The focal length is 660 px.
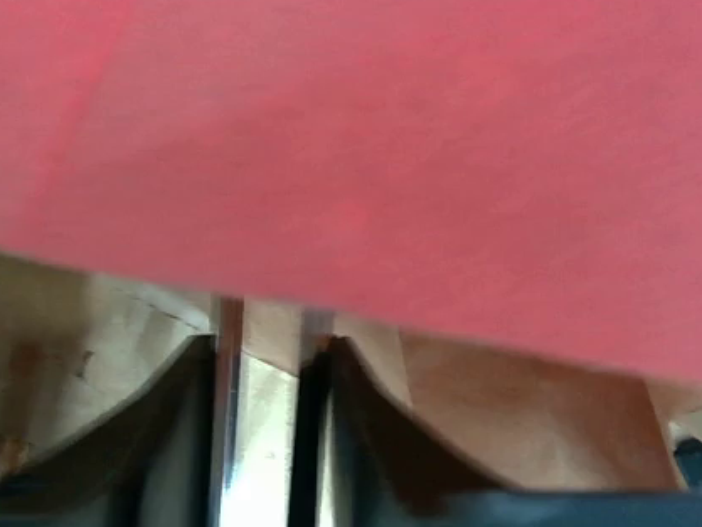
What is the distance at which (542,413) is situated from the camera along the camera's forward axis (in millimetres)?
302

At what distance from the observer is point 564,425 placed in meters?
0.30

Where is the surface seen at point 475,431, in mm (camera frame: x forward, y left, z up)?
(300, -55, -75)

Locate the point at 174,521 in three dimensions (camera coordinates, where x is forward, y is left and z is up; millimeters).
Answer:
(84, 23, -33)

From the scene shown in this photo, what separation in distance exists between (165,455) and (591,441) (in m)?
0.25

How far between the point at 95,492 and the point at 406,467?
3.5 centimetres

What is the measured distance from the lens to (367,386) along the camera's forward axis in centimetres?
11.0

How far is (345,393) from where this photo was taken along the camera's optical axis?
0.11 m

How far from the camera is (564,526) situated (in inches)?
1.32

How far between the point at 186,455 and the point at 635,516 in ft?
0.24

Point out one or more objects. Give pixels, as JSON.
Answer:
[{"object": "thin metal strip", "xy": [223, 441]}]

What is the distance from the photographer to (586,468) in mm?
287

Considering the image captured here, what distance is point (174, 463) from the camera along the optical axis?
0.284 ft

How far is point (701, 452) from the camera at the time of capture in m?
0.24
